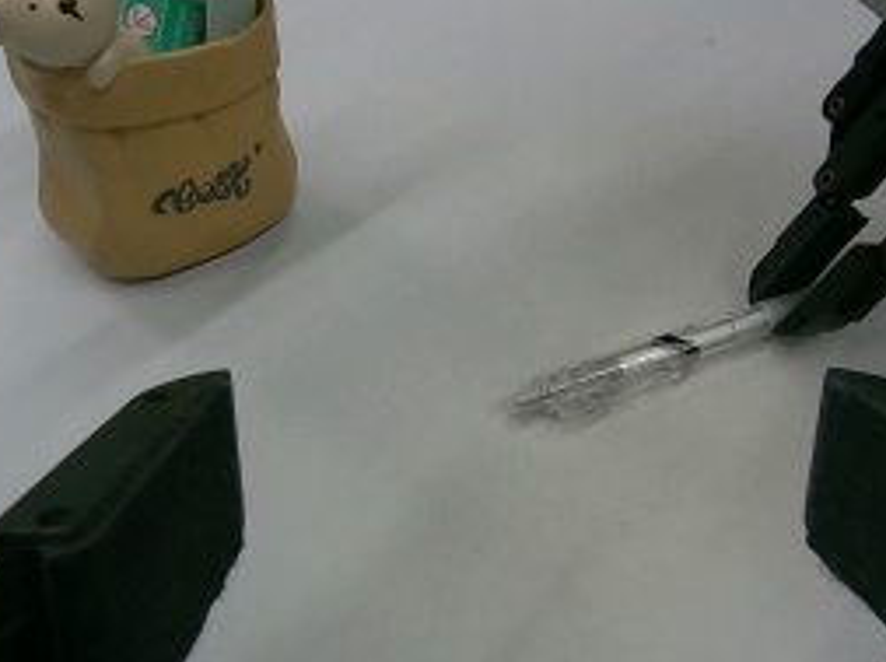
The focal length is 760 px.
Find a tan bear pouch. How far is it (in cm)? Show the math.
Location: (162, 148)
Opposite edges: (40, 179), (278, 110)
Apparent size = √((278 − 40)² + (179 − 110)²) = 248 px
True size ≈ 7.6 cm
Distance = focal length × true size / apparent size = 760 × 7.6 / 248 = 23.3 cm
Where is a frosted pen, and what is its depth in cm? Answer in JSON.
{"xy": [576, 390], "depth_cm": 23.7}
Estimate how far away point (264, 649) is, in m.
0.185
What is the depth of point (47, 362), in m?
0.232
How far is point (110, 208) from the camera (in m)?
0.227
